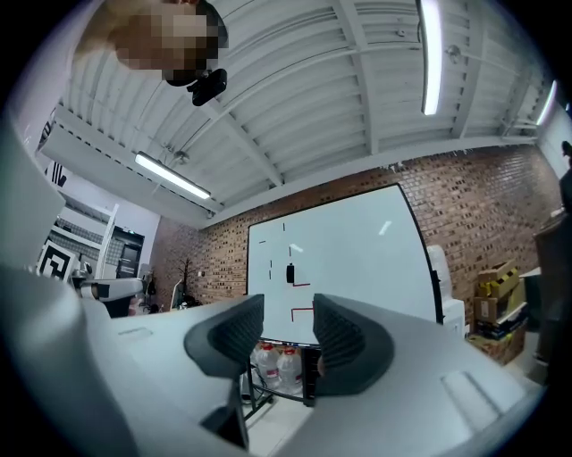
<question>How much more distant than point <281, 227> is point <189, 169>?</question>
<answer>0.82 m</answer>
<question>Camera distance of point <180, 218>?</question>
<answer>2.51 m</answer>
<question>Is it the case that point <179, 163> lies farther from the camera than point <198, 190>? Write 1 for yes and 0 for no.</question>
<answer>0</answer>
<question>please estimate depth for point <225, 140></question>
<answer>1.52 m</answer>
<question>Find the distance between point <321, 201> and the camera.</question>
<answer>1.74 m</answer>
